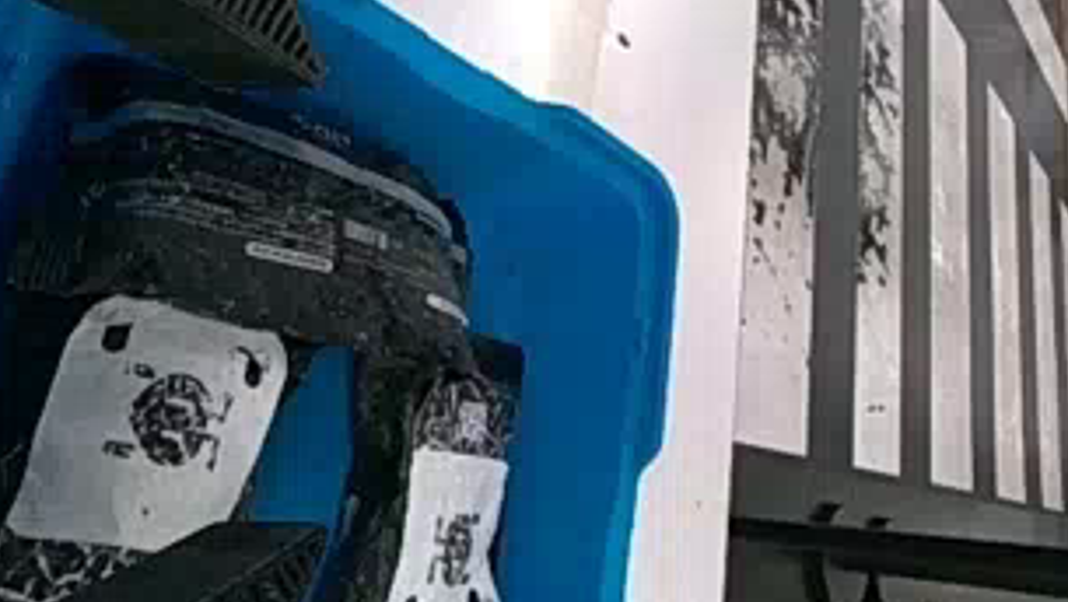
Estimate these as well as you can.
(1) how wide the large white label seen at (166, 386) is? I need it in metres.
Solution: 0.051 metres
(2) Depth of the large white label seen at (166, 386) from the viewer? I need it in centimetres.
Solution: 19.8 centimetres
